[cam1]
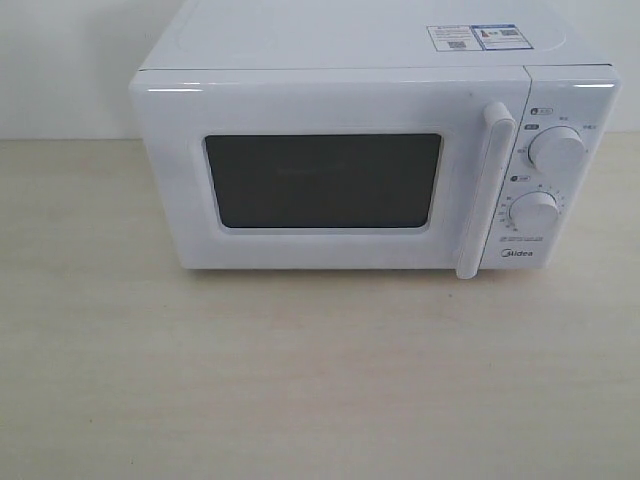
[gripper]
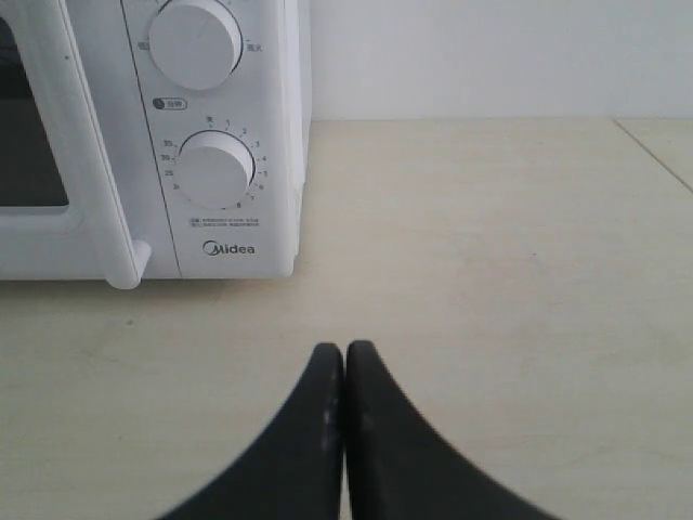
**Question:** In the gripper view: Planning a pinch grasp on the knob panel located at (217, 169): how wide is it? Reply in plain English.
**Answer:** The physical width of the knob panel located at (217, 169) comes out to 45 millimeters.

